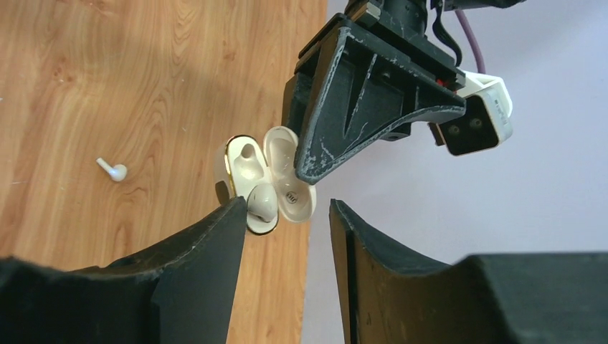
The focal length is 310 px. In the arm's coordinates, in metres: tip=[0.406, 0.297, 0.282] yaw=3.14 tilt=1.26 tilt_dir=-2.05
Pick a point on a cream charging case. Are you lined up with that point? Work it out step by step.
Cream charging case: pixel (249, 165)
Where the gripper would land if lowered vertically: (264, 207)
Offset right in the image ~ -0.004 m
Offset up in the image ~ 0.022 m
Image right, in the arm's axes = (cos(yaw), sin(yaw)) = (cos(3.14), sin(3.14)) = (-1.000, 0.002)
Image up, in the arm's axes = (-sin(yaw), cos(yaw)) = (-0.002, -1.000)
Move = offset right * image right + offset up * image up = -0.004 * (-1.000, 0.002) + 0.022 * (-0.002, -1.000) = (0.004, -0.022) m
Goal = tip + move = (0.406, 0.297) + (0.004, -0.022) = (0.410, 0.275) m
Distance to move = sqrt(0.004**2 + (-0.022)**2) = 0.022 m
Lined up (within 0.02 m)? 0.022 >= 0.02, so no
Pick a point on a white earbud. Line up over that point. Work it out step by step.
White earbud: pixel (262, 202)
Where the gripper would land if lowered vertically: (264, 207)
Offset right in the image ~ -0.001 m
Offset up in the image ~ 0.002 m
Image right, in the arm's axes = (cos(yaw), sin(yaw)) = (cos(3.14), sin(3.14)) = (-1.000, 0.002)
Image up, in the arm's axes = (-sin(yaw), cos(yaw)) = (-0.002, -1.000)
Move = offset right * image right + offset up * image up = -0.001 * (-1.000, 0.002) + 0.002 * (-0.002, -1.000) = (0.001, -0.002) m
Goal = tip + move = (0.406, 0.297) + (0.001, -0.002) = (0.407, 0.295) m
Distance to move = sqrt(0.001**2 + (-0.002)**2) = 0.002 m
Lined up before the move (within 0.02 m)? 0.002 < 0.02, so yes
